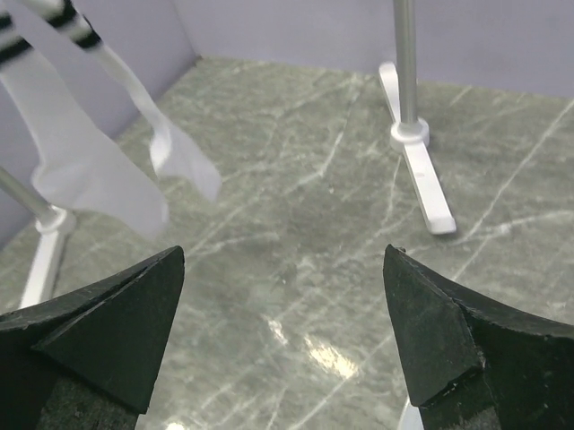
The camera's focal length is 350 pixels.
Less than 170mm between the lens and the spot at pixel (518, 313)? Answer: Yep.
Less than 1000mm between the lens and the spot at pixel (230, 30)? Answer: Yep.
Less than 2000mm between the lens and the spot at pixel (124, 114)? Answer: Yep.
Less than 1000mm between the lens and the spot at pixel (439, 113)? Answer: Yep.
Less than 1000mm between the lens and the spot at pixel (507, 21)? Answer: Yep.
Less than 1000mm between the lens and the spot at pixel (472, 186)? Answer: Yep.
